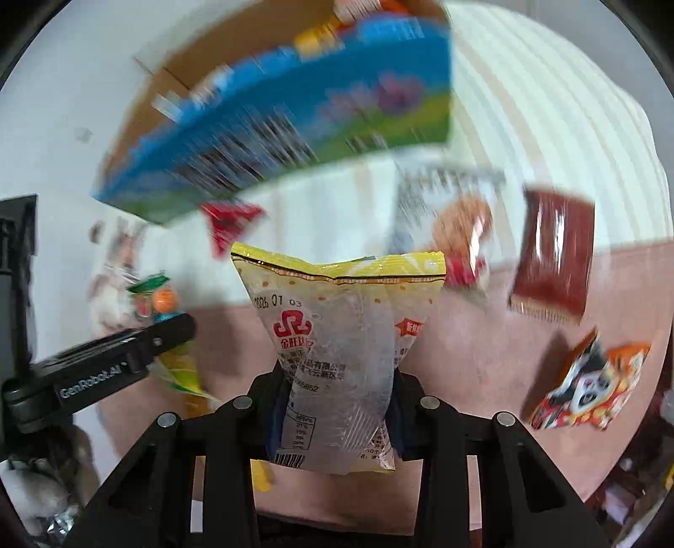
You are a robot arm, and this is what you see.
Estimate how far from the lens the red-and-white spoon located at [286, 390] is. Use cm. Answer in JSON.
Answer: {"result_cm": null}
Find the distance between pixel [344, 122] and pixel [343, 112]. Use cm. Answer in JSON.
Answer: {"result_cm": 0.8}
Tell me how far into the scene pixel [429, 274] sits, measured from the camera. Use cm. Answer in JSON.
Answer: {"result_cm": 8.5}
